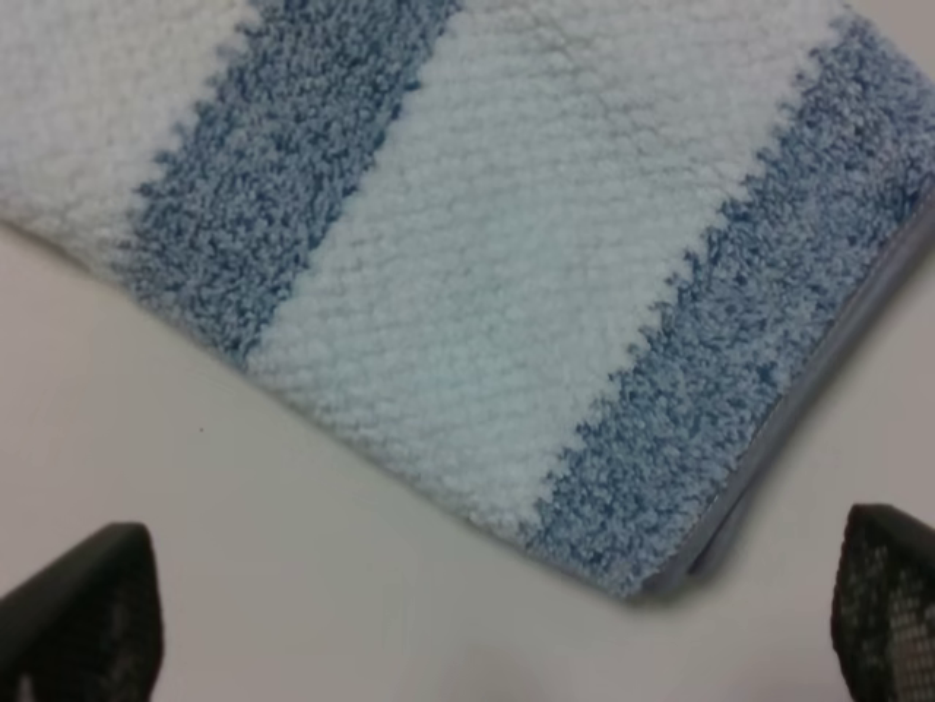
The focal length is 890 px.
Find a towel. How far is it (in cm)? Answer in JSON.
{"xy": [482, 247], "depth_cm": 24.6}
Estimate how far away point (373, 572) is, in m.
0.279
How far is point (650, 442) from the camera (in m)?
0.244
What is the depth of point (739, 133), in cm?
24.3
